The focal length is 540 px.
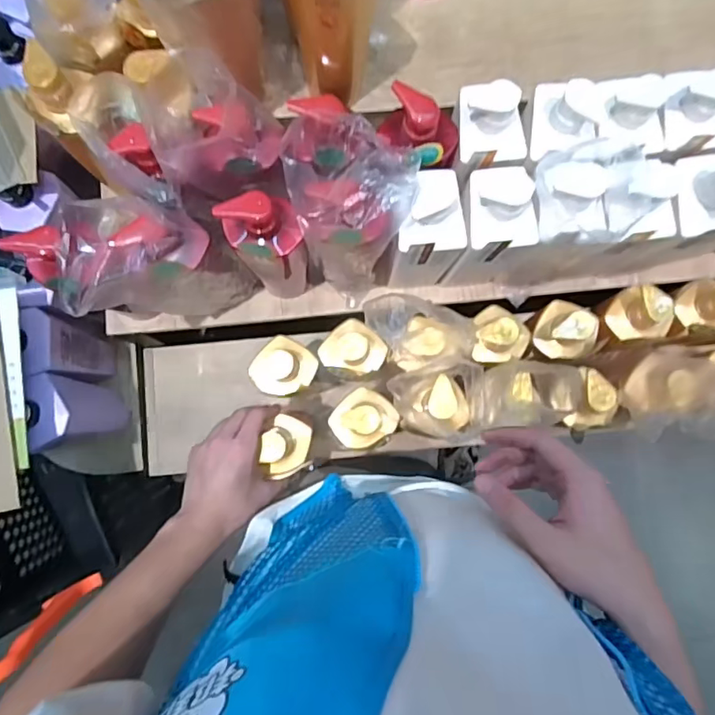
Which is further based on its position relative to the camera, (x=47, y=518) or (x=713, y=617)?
(x=713, y=617)

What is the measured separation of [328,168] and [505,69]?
26.7 cm

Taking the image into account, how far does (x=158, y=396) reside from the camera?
2.796 ft

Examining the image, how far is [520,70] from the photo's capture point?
640mm

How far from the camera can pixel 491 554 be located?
0.404 m

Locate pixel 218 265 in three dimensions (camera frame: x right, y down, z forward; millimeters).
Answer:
(-151, -99, 583)

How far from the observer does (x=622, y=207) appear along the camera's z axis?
53.0 cm

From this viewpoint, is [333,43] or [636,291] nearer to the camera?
[333,43]

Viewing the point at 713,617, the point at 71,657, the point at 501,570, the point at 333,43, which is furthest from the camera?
the point at 713,617

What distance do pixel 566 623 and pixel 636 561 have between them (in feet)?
0.270

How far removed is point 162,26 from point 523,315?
0.555 meters

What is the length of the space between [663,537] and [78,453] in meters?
1.782

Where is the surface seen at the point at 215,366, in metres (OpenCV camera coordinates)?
(-0.225, 0.014, 0.850)

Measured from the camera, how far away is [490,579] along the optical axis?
37.8cm

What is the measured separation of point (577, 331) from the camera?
627mm

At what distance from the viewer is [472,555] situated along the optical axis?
0.399 metres

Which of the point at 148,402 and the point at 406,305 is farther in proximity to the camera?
the point at 148,402

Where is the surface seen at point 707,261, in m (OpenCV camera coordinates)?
(0.477, -0.131, 0.743)

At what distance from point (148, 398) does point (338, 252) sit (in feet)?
1.501

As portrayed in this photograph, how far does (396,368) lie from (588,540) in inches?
12.46

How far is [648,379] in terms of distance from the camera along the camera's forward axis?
2.150ft

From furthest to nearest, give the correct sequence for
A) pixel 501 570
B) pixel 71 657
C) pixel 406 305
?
pixel 406 305, pixel 71 657, pixel 501 570

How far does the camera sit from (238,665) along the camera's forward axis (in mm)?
265
